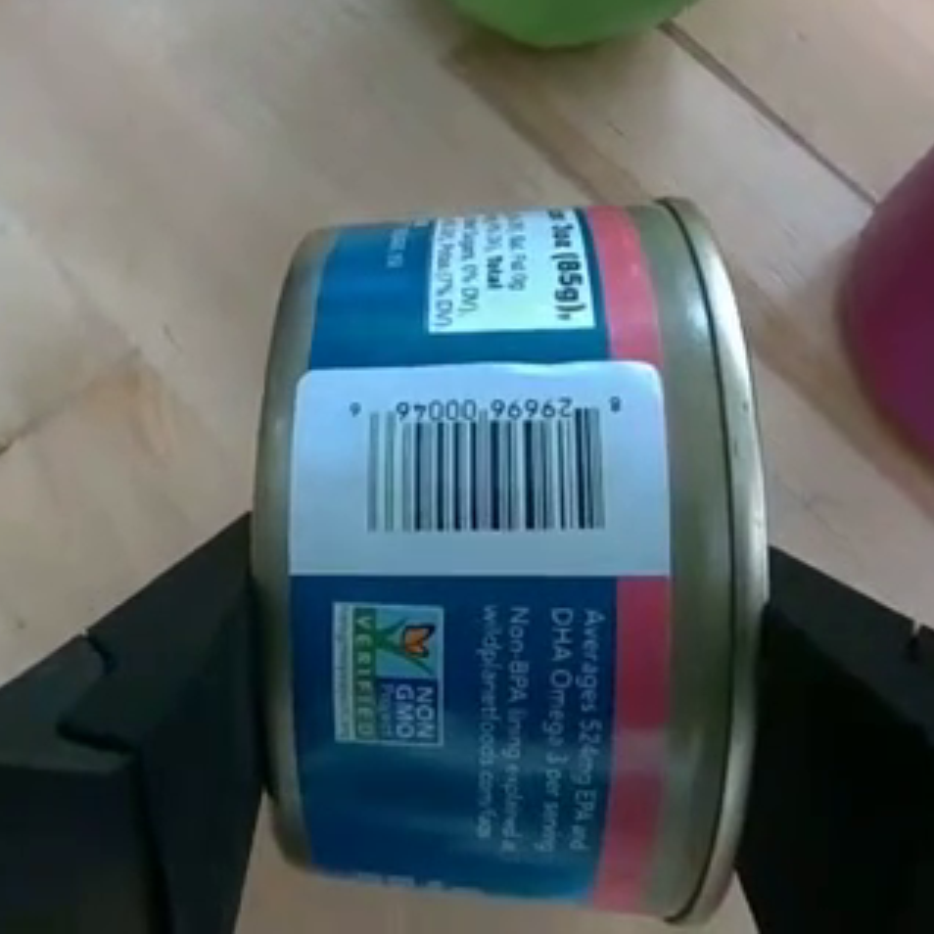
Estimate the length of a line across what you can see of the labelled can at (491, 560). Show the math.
Real size ≈ 4.4 cm
Edges: (254, 560), (765, 560)
Size in the image = 765 − 254 = 511 px
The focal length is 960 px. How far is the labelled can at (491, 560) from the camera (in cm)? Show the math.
Distance = focal length × real size ÷ size in the image = 960 × 4.4 ÷ 511 = 8.3 cm
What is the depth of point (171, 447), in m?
0.173
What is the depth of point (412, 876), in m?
0.094
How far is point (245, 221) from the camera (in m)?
0.189
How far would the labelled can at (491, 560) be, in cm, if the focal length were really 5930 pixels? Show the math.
Distance = focal length × real size ÷ size in the image = 5930 × 4.4 ÷ 511 = 51.1 cm
